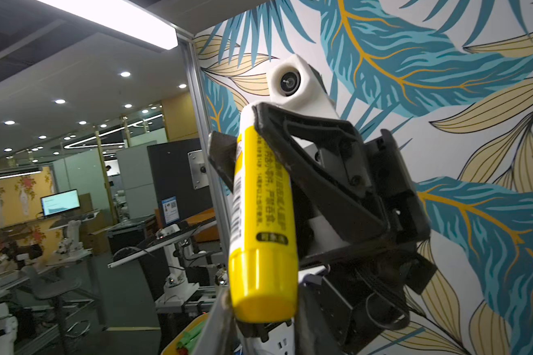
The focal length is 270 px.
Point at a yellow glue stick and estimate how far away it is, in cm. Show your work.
Position in the image: (262, 245)
Endpoints: (232, 213), (293, 213)
Span in the image = 293 − 232 = 61 px
Real span ≈ 2.2 cm
Distance from the camera = focal length × real span / span in the image = 270 × 2.2 / 61 = 9.7 cm
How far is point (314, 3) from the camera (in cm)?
63.9
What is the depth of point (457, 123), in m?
0.57
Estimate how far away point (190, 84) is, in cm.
74.3
